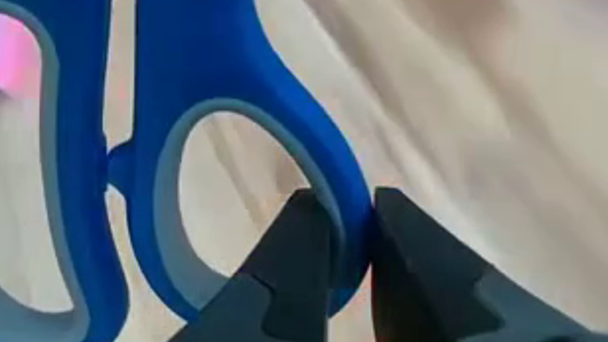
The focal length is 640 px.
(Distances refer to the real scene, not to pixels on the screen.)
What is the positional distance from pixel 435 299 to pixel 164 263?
0.170 ft

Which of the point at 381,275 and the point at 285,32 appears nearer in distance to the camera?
the point at 381,275

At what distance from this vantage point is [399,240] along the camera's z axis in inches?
3.37

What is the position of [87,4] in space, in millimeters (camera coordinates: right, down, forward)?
(-34, -26, 97)

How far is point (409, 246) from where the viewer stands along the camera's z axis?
0.083m

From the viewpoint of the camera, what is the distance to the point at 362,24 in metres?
0.372

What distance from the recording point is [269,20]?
412mm

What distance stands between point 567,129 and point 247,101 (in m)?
0.229

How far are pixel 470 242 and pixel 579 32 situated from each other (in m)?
0.113

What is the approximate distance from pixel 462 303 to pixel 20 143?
498mm

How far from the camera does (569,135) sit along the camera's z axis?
11.26 inches

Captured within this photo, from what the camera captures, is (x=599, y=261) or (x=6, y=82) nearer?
(x=599, y=261)

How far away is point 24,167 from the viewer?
1.604 feet

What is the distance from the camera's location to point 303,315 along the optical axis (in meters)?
0.066

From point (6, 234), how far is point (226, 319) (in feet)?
1.495

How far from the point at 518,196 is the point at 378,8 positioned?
14.4cm

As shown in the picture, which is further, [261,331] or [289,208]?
[289,208]

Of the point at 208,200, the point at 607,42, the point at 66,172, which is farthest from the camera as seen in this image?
the point at 208,200

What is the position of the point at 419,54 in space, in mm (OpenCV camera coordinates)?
(62, -63, 342)

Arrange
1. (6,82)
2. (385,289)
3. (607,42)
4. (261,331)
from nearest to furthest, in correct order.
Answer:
1. (261,331)
2. (385,289)
3. (607,42)
4. (6,82)

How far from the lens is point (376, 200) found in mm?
100

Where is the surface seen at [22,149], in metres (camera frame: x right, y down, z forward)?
(-0.223, -0.017, 0.500)

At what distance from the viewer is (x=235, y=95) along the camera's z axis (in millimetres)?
96
